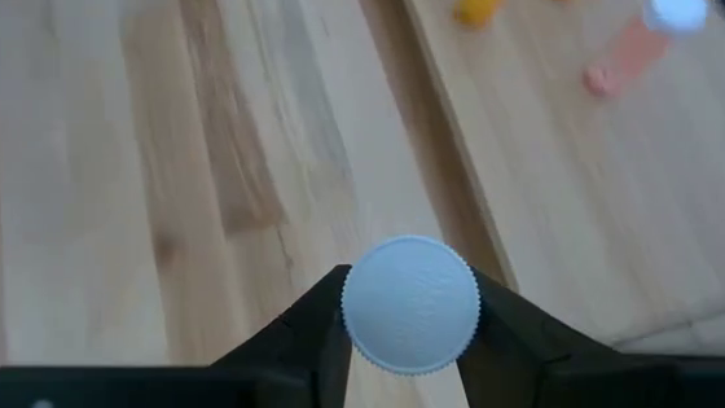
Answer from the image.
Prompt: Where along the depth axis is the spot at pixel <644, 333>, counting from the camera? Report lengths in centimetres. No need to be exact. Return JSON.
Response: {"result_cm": 21}

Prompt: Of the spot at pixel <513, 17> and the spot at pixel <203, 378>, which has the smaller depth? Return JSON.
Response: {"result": "spot at pixel <203, 378>"}

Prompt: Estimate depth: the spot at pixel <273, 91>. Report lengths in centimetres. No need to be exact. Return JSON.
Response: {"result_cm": 29}

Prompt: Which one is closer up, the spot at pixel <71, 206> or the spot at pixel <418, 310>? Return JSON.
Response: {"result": "spot at pixel <418, 310>"}

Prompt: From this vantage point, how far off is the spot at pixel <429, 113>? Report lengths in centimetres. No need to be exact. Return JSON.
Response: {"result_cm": 29}

